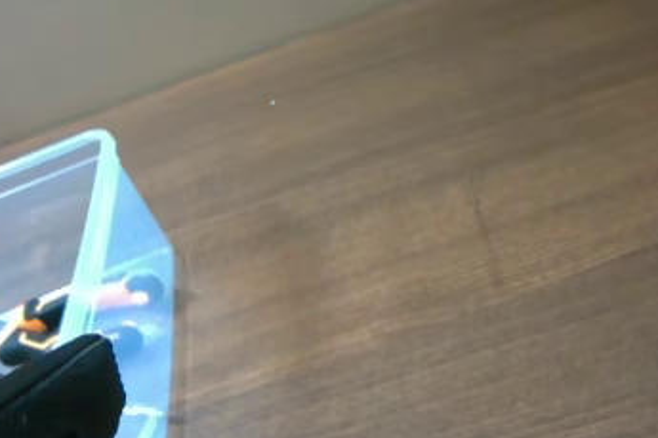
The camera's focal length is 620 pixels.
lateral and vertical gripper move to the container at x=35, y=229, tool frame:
244 mm to the left / 138 mm down
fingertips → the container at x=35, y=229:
378 mm
